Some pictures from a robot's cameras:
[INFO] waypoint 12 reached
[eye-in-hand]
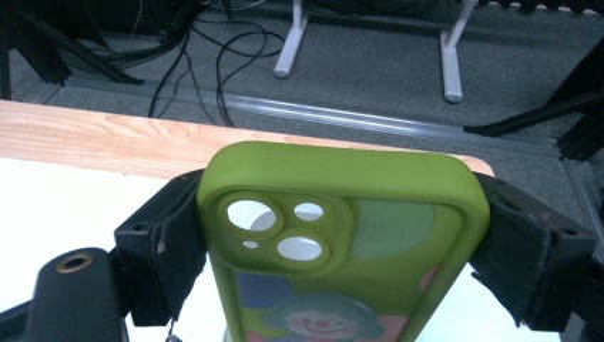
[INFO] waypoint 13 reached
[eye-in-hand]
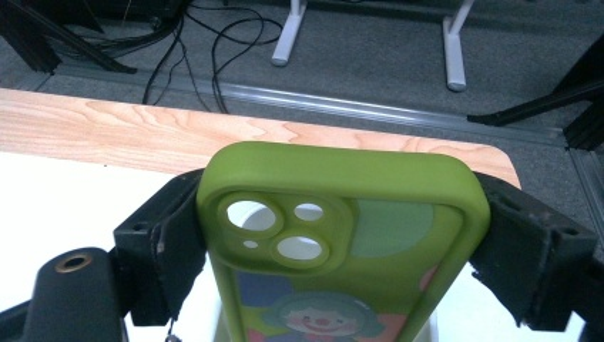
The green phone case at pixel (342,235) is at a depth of 7.7 cm.
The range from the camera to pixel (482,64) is 138.1 cm.
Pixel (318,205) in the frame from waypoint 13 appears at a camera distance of 7.3 cm.
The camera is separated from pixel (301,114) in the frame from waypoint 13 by 120.9 cm.
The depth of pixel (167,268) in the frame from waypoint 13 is 6.6 cm.
